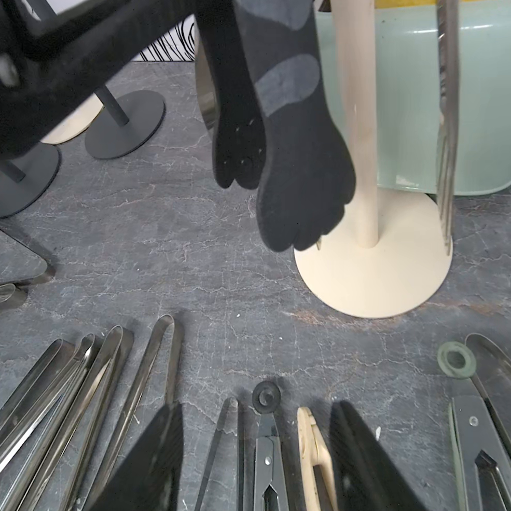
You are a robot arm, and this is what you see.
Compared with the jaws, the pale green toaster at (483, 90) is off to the right.
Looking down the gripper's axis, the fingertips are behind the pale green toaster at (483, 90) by 18.0 centimetres.
